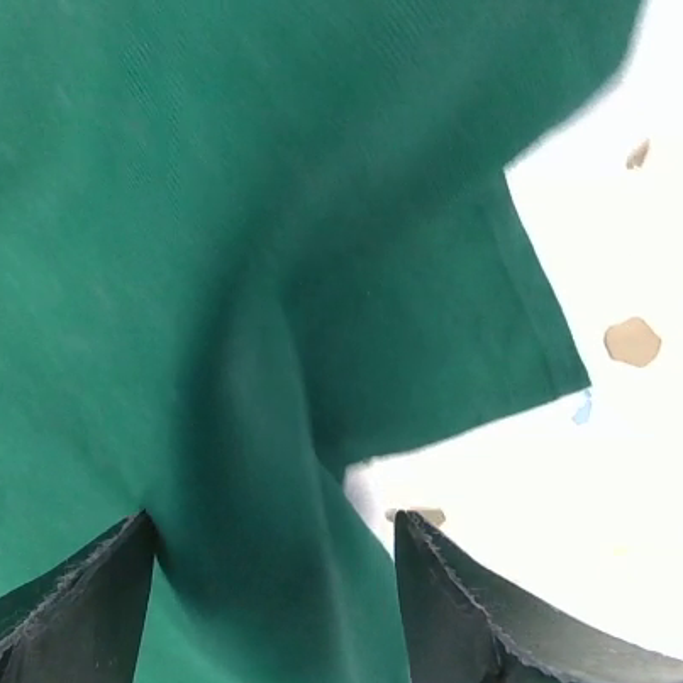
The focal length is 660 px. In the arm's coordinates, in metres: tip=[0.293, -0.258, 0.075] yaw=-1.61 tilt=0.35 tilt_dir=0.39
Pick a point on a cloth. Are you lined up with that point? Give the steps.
Cloth: at (172, 258)
Where the gripper would land: (288, 477)
Offset right in the picture ~ -0.026 m
Offset up in the picture ~ 0.052 m
Picture right, in the arm's axes = (cos(yaw), sin(yaw)) = (cos(-1.61), sin(-1.61)) = (-0.039, -0.999)
Picture up, in the arm's axes = (-sin(yaw), cos(yaw)) = (0.999, -0.039)
Move = offset right * picture right + offset up * picture up = -0.026 * (-0.039, -0.999) + 0.052 * (0.999, -0.039) = (0.053, 0.024) m
Target = tip + move = (0.293, -0.258) + (0.053, 0.024) = (0.346, -0.234) m
Distance to move = sqrt(0.053**2 + 0.024**2) = 0.058 m
Lined up (within 0.02 m)? 0.058 >= 0.02, so no
